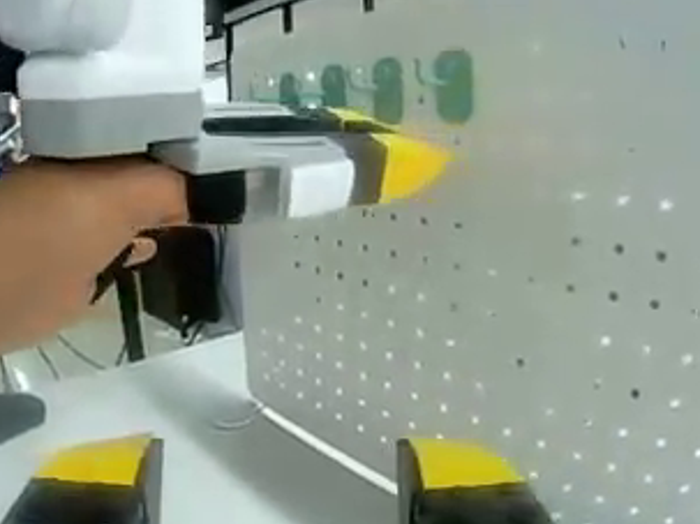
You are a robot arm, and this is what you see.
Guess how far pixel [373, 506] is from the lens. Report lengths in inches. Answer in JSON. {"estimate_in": 14.4}
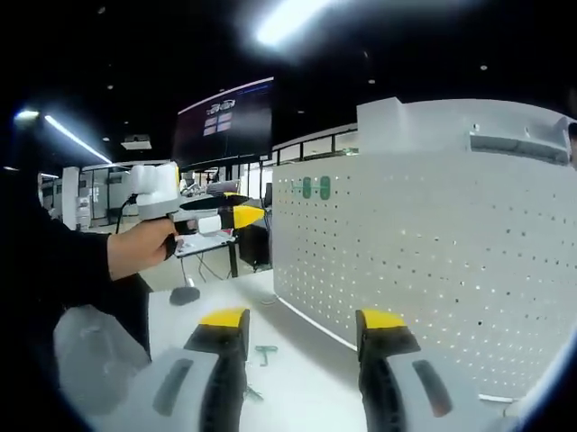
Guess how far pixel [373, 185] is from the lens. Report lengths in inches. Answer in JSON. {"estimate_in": 10.8}
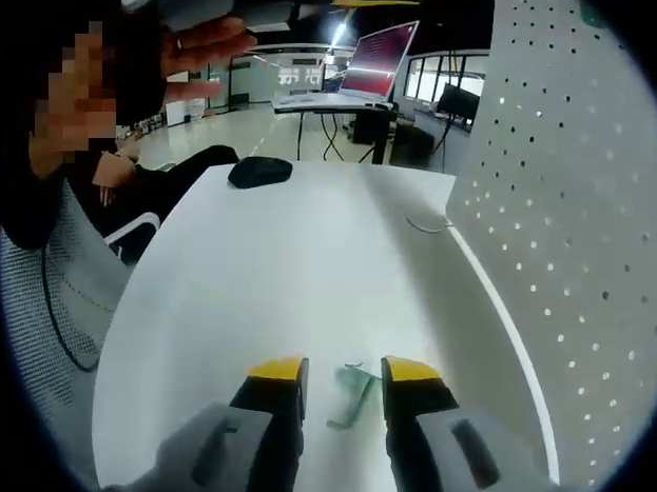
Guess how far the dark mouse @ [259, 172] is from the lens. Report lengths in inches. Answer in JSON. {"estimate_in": 12.0}
